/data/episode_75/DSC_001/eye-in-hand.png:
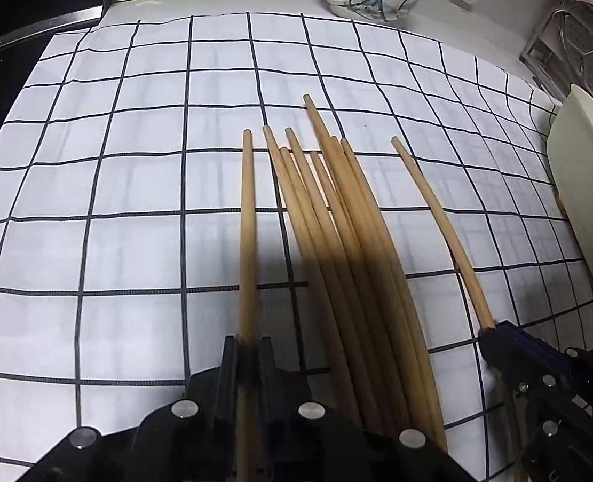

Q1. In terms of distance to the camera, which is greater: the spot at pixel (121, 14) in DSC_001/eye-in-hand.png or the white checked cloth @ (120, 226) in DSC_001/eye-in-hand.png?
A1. the spot at pixel (121, 14) in DSC_001/eye-in-hand.png

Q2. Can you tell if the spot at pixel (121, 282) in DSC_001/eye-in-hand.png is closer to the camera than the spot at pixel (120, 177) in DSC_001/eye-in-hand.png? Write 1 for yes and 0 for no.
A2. 1

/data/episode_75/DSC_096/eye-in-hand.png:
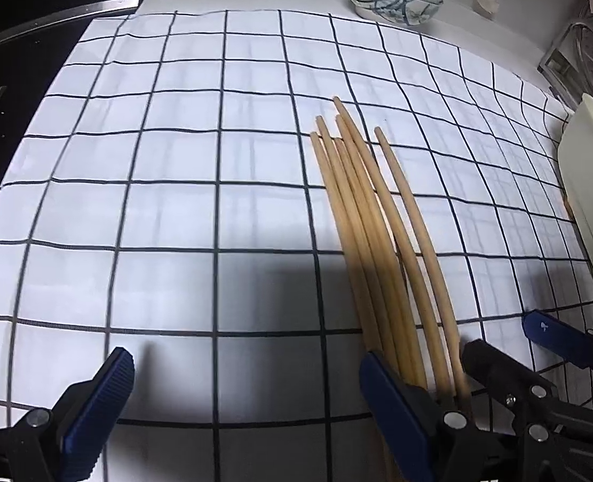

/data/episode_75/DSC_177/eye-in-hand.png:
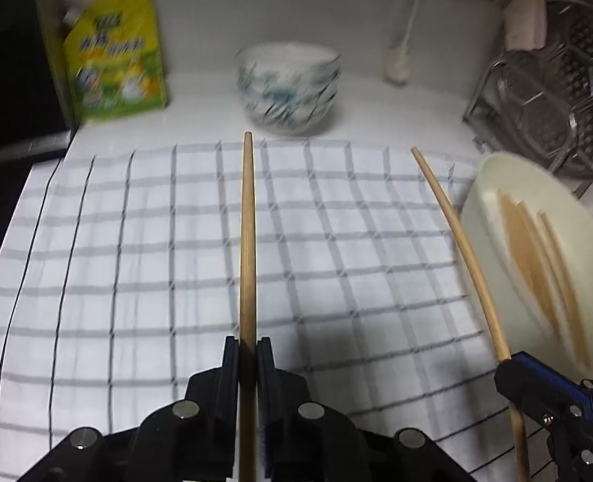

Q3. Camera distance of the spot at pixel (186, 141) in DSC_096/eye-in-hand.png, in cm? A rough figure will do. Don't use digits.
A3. eighteen centimetres

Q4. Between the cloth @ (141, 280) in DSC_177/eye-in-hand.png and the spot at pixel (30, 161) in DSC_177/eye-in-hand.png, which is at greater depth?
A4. the spot at pixel (30, 161) in DSC_177/eye-in-hand.png

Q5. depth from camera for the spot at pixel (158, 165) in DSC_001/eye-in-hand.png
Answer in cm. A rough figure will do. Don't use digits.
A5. sixteen centimetres

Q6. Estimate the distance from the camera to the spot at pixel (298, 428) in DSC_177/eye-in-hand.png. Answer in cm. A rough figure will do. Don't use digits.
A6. seven centimetres

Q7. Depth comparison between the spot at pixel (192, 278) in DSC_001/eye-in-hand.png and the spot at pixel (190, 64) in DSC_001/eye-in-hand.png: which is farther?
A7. the spot at pixel (190, 64) in DSC_001/eye-in-hand.png

